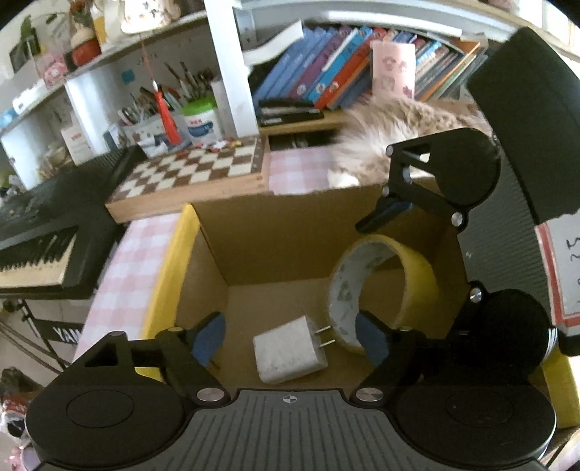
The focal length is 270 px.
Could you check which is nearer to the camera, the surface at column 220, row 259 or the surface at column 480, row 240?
Out of the surface at column 220, row 259 and the surface at column 480, row 240, closest to the camera is the surface at column 480, row 240.

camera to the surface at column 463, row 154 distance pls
The depth of the surface at column 463, row 154 is 0.105 m.

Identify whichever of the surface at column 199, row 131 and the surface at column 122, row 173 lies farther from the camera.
From the camera's viewpoint, the farther of the surface at column 199, row 131 and the surface at column 122, row 173 is the surface at column 199, row 131.

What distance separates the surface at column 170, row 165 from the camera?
The picture puts the surface at column 170, row 165 at a depth of 0.422 m.

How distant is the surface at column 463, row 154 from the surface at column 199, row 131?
The estimated distance from the surface at column 463, row 154 to the surface at column 199, row 131 is 0.539 m.

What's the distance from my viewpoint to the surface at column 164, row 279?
The camera sees the surface at column 164, row 279 at a depth of 0.154 m.

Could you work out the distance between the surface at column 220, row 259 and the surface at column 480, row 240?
The segment joining the surface at column 220, row 259 and the surface at column 480, row 240 has a length of 0.214 m.

